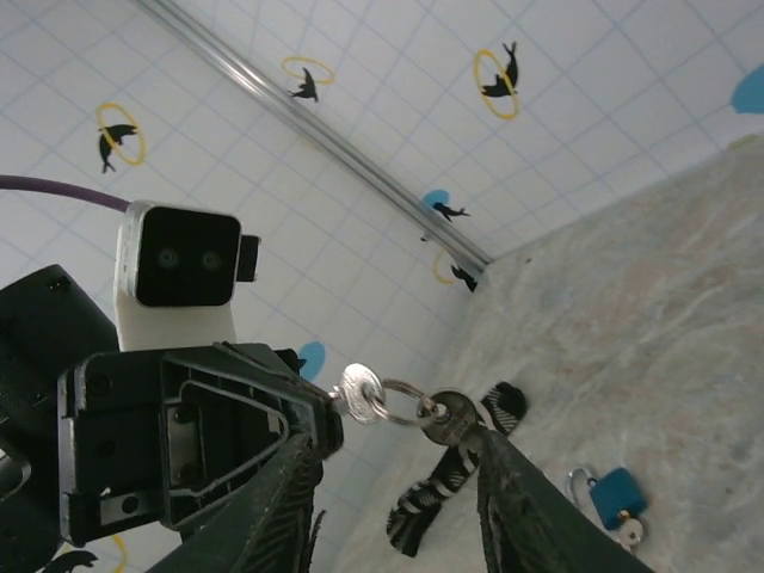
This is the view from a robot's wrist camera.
(1) Trimming the image from the top edge downward, which of the key at pixel (359, 387) or the small blue padlock at pixel (618, 500) stays visible longer?
Solution: The small blue padlock
(2) Turned a quarter turn clockwise, would the key at pixel (359, 387) sit above the small blue padlock at pixel (618, 500) in the picture?
Solution: Yes
(3) After turning the image 90 degrees counterclockwise, is the small blue padlock at pixel (618, 500) below or above the key at pixel (359, 387)?
Solution: Above
(4) Stretching a string straight from the camera to each, which of the small blue padlock at pixel (618, 500) or the key at pixel (359, 387) needs less string?
Solution: The key
